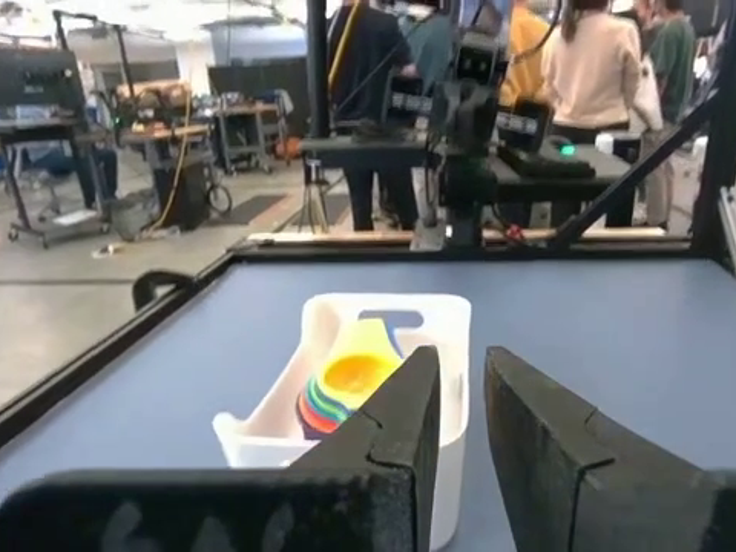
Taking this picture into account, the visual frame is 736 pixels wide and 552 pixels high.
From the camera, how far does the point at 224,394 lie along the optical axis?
459 millimetres

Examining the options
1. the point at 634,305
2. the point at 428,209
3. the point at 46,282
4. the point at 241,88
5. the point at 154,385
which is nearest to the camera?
the point at 154,385

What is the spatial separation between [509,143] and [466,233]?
0.674 feet

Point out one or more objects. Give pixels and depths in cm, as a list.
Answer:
- measuring cups [339,388]: 31.3 cm

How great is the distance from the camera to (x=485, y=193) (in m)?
0.707

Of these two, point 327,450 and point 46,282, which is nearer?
point 327,450

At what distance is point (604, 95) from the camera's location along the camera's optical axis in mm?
2113

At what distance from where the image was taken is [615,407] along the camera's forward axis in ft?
1.269

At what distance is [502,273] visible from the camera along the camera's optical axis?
2.307ft

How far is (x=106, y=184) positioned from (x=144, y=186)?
60.4 cm

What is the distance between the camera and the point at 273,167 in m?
7.601

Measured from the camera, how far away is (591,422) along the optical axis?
67 millimetres

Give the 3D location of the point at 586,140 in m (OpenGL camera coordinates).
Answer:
(0.986, 0.613, -2.155)

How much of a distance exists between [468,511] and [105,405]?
13.13 inches

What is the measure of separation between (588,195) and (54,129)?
210.90 inches

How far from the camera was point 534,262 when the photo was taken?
28.97 inches

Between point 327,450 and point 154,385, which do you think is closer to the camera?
point 327,450

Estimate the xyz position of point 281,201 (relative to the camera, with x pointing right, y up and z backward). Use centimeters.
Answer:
(-103.1, 89.8, -615.7)
